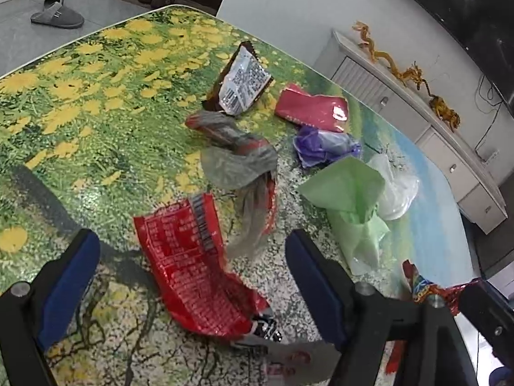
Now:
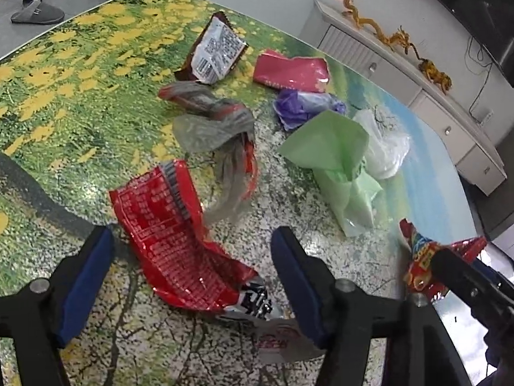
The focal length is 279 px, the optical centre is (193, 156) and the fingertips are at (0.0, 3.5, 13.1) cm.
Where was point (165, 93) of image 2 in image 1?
[193, 122]
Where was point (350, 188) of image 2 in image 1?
[362, 230]
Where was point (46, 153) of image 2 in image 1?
[70, 171]
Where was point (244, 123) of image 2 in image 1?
[268, 161]
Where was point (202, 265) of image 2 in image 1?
[217, 295]
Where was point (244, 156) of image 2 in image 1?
[266, 193]
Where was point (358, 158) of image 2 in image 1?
[372, 202]
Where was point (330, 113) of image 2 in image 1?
[349, 156]
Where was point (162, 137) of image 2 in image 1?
[186, 166]
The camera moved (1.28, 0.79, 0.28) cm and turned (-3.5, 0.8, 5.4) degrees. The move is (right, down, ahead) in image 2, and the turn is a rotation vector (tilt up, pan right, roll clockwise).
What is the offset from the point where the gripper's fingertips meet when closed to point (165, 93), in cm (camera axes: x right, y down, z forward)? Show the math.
In image 1: (193, 122)
Lens distortion: small
Without the rotation = (193, 122) rotated by (3.5, -0.8, -5.4) degrees = (185, 105)
Parallax in x = 185 - 165 = 20 px
Pixels from centre = 185 - 193 = -8 px
Depth = (focal length · move right - pixels from centre · move ahead) / parallax = (279 · 1.28 - (-8) · 0.28) / 20 = (357.12 - (-2.24)) / 20 = 359.36 / 20 = 18.0 cm
Right of the camera = (x - centre x) · depth / focal length = (165 - 193) · 18.0 / 279 = -1.8 cm
Down from the camera = (y - centre y) · depth / focal length = (93 - 156) · 18.0 / 279 = -4.1 cm
From the fingertips = (right, down, depth) - fingertips = (-1.8, -4.1, 18.0) - (0.0, 3.5, 13.1) = (-1.8, -7.6, 4.9) cm
Between the fingers? no
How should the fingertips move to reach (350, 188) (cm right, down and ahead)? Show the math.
In image 1: (362, 230)
Lens distortion: too large to triangulate
Depth ≈ 15.0 cm
Right of the camera ≈ 9.6 cm
Down from the camera ≈ 1.9 cm
From the fingertips = (right, down, depth) - fingertips = (9.6, 1.9, 15.0) - (0.0, 3.5, 13.1) = (9.6, -1.6, 1.9) cm
Between the fingers? no
